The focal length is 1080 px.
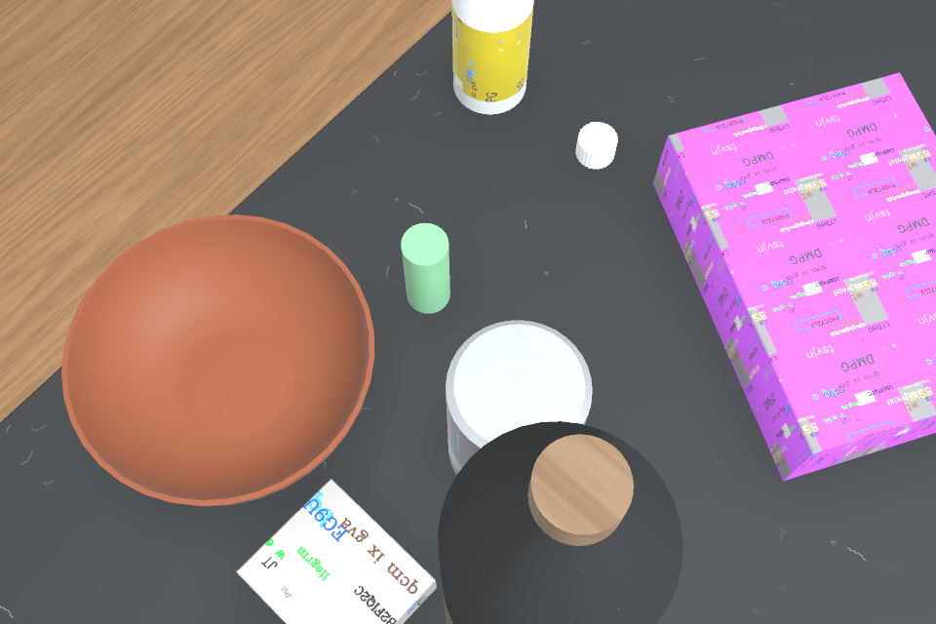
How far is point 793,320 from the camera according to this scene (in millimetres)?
609

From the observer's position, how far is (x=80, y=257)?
161.9 centimetres

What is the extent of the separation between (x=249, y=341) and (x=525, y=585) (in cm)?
35.7

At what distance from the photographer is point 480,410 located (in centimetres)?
53.5

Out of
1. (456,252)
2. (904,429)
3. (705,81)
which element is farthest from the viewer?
(705,81)

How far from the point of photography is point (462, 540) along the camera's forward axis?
37.0cm

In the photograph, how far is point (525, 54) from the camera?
69.2 centimetres

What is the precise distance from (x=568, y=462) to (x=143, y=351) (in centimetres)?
40.4

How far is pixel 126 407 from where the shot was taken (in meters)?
0.633

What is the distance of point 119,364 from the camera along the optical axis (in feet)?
2.101

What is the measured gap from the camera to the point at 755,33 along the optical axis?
761mm

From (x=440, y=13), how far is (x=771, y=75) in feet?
3.728

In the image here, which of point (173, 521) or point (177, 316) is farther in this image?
point (177, 316)

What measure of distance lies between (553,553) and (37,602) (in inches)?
15.38

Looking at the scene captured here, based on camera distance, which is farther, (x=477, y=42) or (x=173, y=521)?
(x=477, y=42)

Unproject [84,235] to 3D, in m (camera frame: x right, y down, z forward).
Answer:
(-0.581, -0.116, 1.634)

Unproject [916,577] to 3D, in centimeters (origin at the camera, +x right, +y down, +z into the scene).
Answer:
(25.4, 15.1, 61.1)
